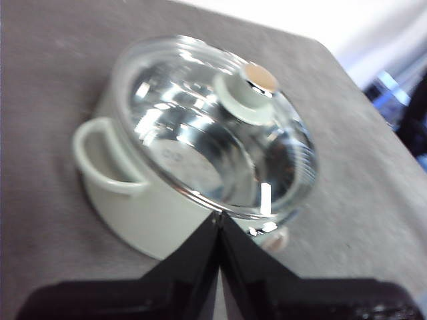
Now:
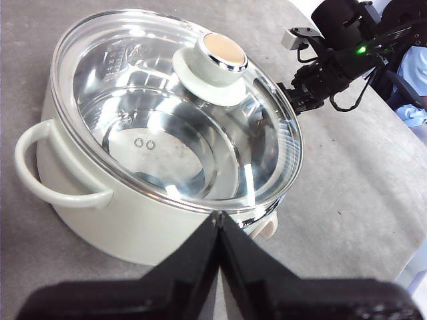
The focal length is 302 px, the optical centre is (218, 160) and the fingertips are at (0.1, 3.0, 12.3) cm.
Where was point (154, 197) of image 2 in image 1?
[183, 192]
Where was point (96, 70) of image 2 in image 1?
[147, 83]
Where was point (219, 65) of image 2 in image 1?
[253, 89]
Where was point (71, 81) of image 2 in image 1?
[127, 88]
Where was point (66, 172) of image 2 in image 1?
[111, 162]
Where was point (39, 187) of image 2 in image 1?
[91, 169]
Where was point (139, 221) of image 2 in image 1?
[166, 214]
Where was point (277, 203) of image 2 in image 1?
[289, 218]
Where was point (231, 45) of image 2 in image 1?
[266, 74]
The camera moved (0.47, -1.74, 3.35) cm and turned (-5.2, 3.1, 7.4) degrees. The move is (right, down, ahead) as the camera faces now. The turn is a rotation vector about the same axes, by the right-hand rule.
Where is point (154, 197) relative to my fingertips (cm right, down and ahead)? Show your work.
Same point in image 1: (183, 192)
Lens distortion: small
Without the rotation = (183, 192) rotated by (5.2, -3.1, -7.4) degrees = (169, 170)
Disparity in y = 170 − 197 = -27 px
Pixels from centre = 170 − 160 = 10 px
Depth = (focal length × move down − pixels from centre × move ahead) ÷ disparity = (302 × (-1.74) − 10 × 3.35) ÷ (-27) = (-525.48 − 33.5) ÷ (-27) = -558.98 ÷ (-27) = 20.7 cm
Right of the camera = (x − centre x) × depth ÷ focal length = (154 − 218) × 20.7 ÷ 302 = -4.4 cm
Down from the camera = (y − centre y) × depth ÷ focal length = (197 − 160) × 20.7 ÷ 302 = 2.5 cm
Offset = (right, down, depth) − fingertips = (-4.4, 2.5, 20.7) − (0.1, 3.0, 12.3) = (-4.5, -0.5, 8.4) cm
Between the fingers? no
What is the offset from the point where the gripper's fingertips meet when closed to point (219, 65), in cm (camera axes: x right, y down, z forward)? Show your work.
Same point in image 1: (253, 89)
Lens distortion: small
Without the rotation = (253, 89) rotated by (5.2, -3.1, -7.4) degrees = (226, 57)
Disparity in y = 57 − 65 = -8 px, too small to triangulate
Estimated depth ≈ 24.0 cm
Right of the camera = (x − centre x) × depth ÷ focal length = (219 − 218) × 24.0 ÷ 302 = 0.1 cm
Down from the camera = (y − centre y) × depth ÷ focal length = (65 − 160) × 24.0 ÷ 302 = -7.5 cm
Offset = (right, down, depth) − fingertips = (0.1, -7.5, 24.0) − (0.1, 3.0, 12.3) = (0.0, -10.5, 11.7) cm
Between the fingers? no
